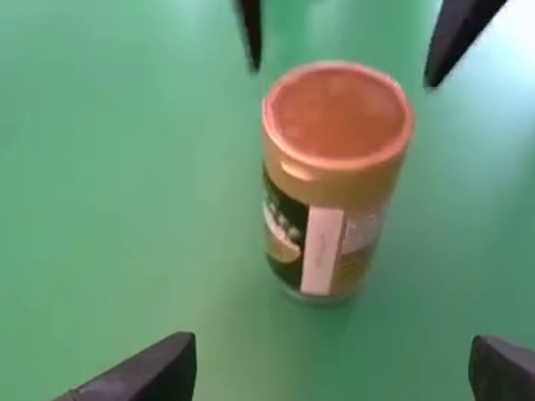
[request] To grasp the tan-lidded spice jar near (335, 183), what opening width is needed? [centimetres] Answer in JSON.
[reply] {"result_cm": 5.4}
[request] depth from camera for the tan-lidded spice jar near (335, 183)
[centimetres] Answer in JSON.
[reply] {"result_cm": 18.9}
